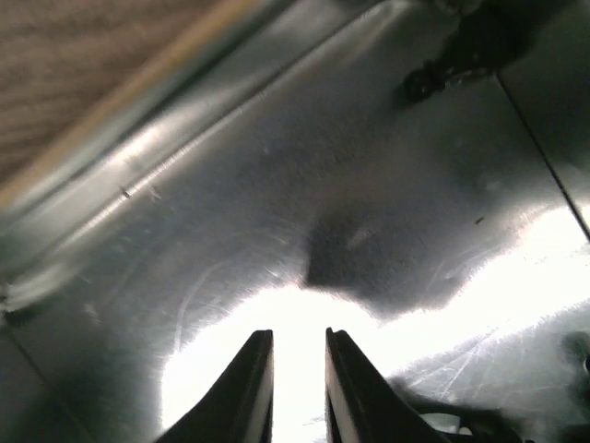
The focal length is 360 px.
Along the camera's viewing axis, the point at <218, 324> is 121 mm out.
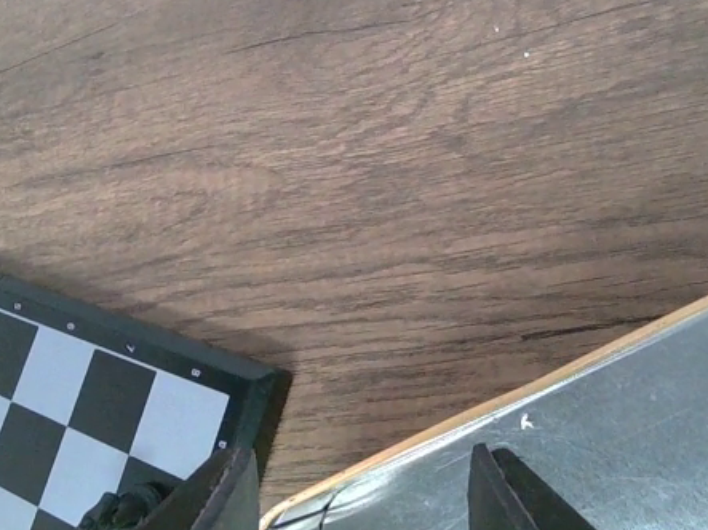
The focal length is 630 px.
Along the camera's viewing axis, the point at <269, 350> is 236 mm out.
